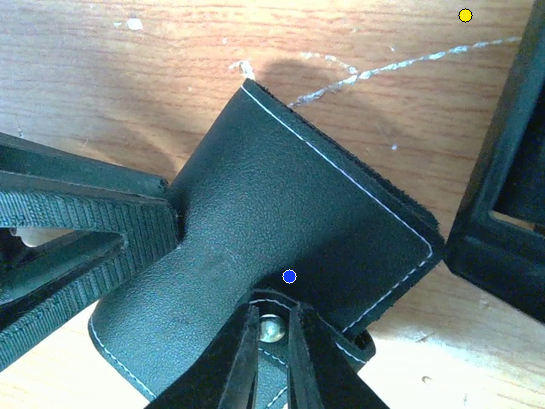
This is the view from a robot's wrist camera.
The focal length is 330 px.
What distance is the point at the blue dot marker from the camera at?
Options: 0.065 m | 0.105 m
0.105 m

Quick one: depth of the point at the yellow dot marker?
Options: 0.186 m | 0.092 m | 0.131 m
0.092 m

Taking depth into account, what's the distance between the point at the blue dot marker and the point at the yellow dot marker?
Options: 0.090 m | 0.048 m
0.090 m

